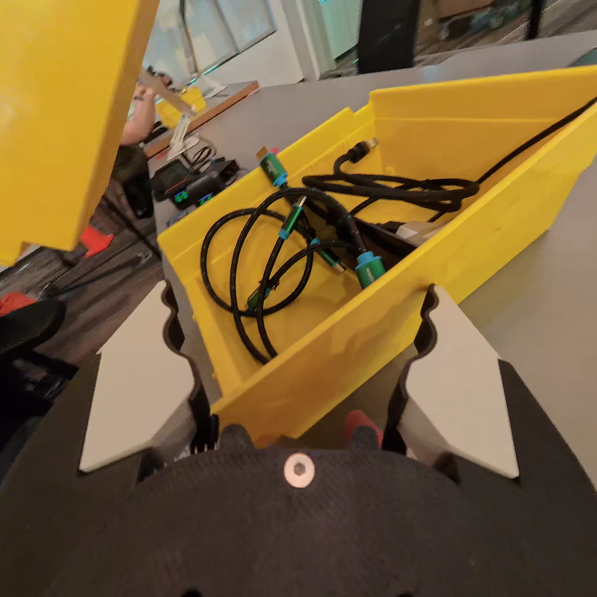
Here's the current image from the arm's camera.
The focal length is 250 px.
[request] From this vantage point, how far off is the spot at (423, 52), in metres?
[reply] 2.906 m.
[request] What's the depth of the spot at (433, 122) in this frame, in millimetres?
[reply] 230 mm.
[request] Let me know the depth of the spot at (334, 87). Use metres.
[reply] 0.807 m.
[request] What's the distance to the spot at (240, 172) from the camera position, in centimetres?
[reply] 63.1 cm.
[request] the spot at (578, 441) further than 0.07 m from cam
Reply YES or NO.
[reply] YES.
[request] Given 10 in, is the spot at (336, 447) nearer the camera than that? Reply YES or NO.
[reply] YES.
